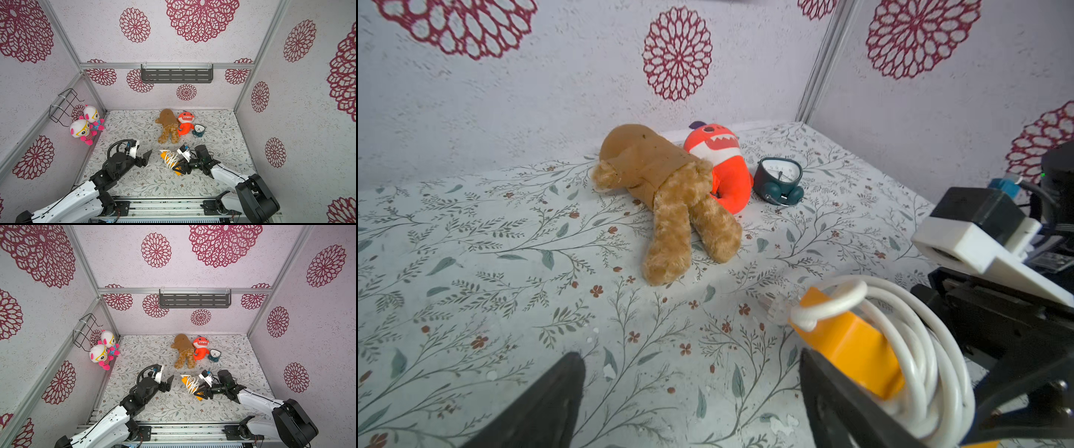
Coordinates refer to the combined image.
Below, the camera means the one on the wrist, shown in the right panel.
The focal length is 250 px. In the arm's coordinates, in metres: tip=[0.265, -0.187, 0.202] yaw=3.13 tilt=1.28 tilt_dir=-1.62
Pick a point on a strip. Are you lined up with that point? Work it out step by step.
Strip: pixel (851, 346)
Where the gripper would land if lowered straight down: (674, 445)
Gap right in the image ≈ 0.099 m
Gap up in the image ≈ 0.026 m
Image right, in the arm's axes = (cos(yaw), sin(yaw)) = (cos(3.13), sin(3.13)) = (-1.000, 0.012)
Image up, in the arm's axes = (-sin(yaw), cos(yaw)) = (-0.012, -1.000)
Move = gap right × image right + gap up × image up = 0.099 × (-1.000, 0.012) + 0.026 × (-0.012, -1.000) = (-0.099, -0.025) m
Goal = tip + move = (0.265, -0.187) + (-0.099, -0.025) = (0.166, -0.212) m
Length of the move = √((-0.099)² + (-0.025)²) = 0.102 m
Lined up (within 0.02 m)? 0.102 ≥ 0.02, so no
